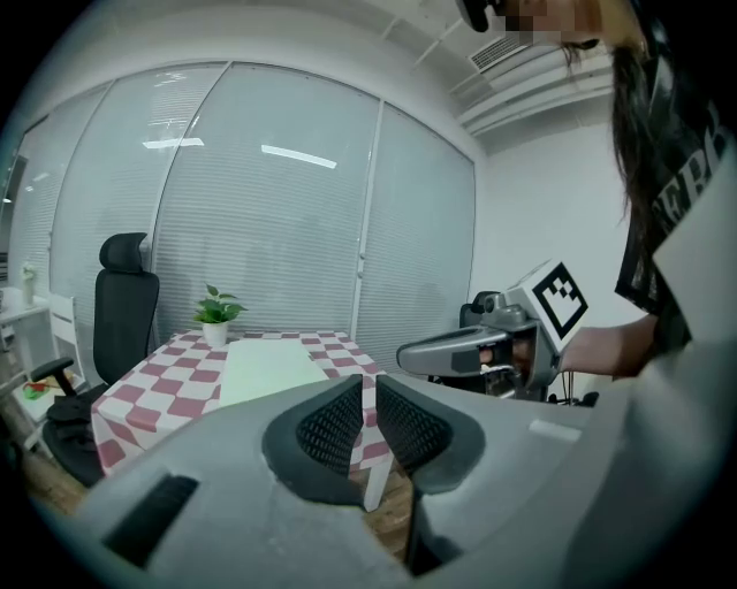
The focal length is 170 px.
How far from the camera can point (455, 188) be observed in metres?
1.276

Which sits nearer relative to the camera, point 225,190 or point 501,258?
point 225,190

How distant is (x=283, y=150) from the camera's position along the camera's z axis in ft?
2.326

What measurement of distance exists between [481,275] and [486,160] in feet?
4.383

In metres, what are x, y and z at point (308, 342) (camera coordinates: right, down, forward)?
(-0.274, 0.227, 0.736)

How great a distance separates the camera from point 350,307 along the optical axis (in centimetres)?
98.7

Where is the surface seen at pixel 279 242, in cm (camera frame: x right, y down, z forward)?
(-44.1, -24.4, 78.0)

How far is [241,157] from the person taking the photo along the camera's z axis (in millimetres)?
619

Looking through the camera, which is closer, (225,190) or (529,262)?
(225,190)

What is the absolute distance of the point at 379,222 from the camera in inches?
39.51

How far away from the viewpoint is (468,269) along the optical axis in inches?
56.34

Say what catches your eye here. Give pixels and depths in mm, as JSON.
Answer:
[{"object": "small potted plant", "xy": [217, 311], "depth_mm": 516}]

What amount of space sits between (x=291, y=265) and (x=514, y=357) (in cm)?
88.8

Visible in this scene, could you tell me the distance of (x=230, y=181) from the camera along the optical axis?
62.3 cm

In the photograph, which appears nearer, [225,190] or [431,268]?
[225,190]

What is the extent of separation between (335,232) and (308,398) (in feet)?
3.006

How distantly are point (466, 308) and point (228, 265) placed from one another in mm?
1550

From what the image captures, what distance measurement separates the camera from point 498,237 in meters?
1.291
